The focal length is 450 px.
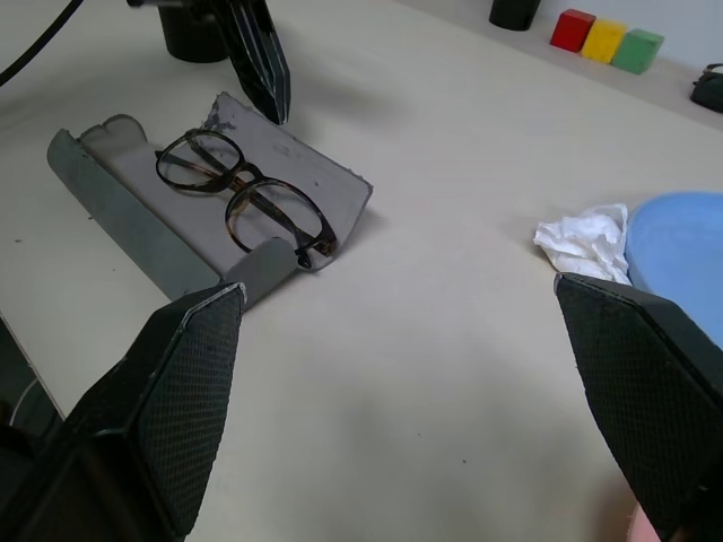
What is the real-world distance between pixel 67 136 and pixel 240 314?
0.246 metres

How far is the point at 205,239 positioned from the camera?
0.826 feet

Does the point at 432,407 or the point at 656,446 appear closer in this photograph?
the point at 656,446

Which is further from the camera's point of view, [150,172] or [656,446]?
[150,172]

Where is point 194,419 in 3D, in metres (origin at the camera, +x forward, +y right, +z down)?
(0.071, -0.027, 0.024)

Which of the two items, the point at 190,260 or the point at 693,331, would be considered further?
the point at 190,260

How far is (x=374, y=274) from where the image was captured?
24.7cm

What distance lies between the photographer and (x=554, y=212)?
314 mm

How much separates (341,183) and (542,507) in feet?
0.649

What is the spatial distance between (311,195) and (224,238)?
6.0cm

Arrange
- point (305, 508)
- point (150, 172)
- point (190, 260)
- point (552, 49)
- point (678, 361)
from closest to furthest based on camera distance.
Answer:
point (678, 361) < point (305, 508) < point (190, 260) < point (150, 172) < point (552, 49)

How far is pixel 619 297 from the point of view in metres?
0.078

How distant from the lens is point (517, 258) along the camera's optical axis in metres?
0.273

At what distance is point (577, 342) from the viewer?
9.2 centimetres

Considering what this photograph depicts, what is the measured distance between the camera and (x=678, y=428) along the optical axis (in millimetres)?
63

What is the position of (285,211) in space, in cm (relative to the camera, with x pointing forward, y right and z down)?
(27.2, -4.6, -3.6)

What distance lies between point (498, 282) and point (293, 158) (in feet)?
0.493

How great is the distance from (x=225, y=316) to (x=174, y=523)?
0.124 feet

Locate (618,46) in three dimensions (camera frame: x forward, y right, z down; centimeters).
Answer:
(58.9, 34.6, -30.0)

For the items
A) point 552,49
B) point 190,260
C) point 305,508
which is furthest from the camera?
point 552,49

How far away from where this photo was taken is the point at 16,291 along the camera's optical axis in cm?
21.2

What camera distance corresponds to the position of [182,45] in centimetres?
40.6

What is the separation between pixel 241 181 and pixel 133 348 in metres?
0.234
